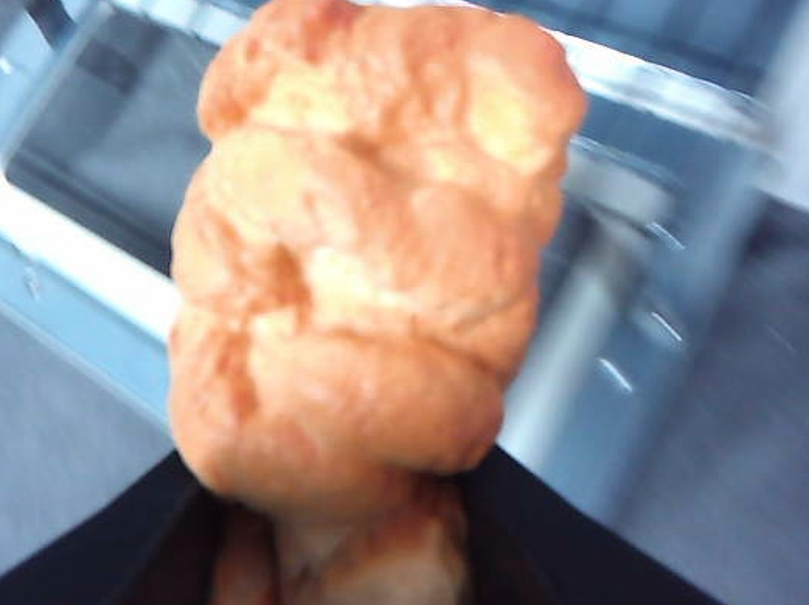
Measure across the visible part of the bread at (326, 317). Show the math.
Physical size ~ 4.5 cm
Opposite edges: (177, 289), (524, 355)
Size in the image = sqrt((524 - 177)**2 + (355 - 289)**2) = 353 px
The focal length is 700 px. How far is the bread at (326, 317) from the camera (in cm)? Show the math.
Distance from the camera = focal length * physical size / size in the image = 700 * 4.5 / 353 = 8.9 cm
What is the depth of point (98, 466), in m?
0.28
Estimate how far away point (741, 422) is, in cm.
22.6
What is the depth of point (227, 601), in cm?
8.7
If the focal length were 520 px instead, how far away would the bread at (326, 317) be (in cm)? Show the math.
Distance from the camera = focal length * physical size / size in the image = 520 * 4.5 / 353 = 6.6 cm
